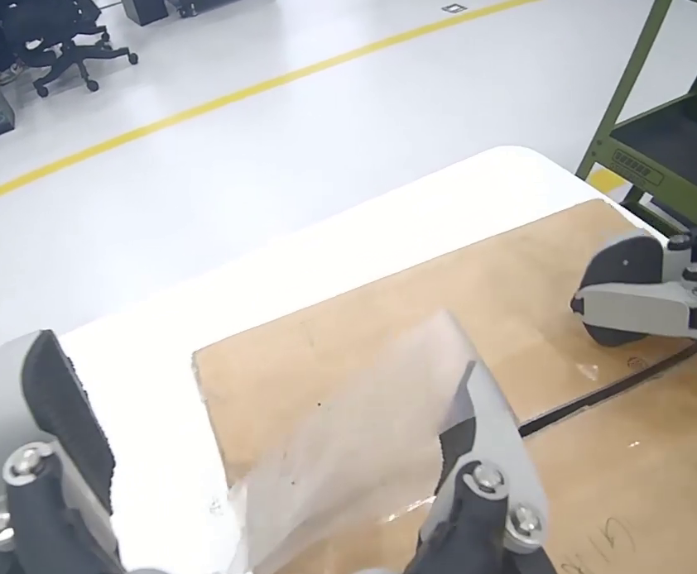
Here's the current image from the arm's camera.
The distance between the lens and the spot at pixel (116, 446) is 13.6 in.
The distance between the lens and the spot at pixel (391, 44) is 97.5 in.
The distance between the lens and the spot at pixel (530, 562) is 3.1 in.
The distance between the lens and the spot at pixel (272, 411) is 8.2 in.
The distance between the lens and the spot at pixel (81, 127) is 79.2 in.
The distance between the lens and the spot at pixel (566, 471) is 7.6 in.
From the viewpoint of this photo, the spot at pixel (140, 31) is 113.9 in away.
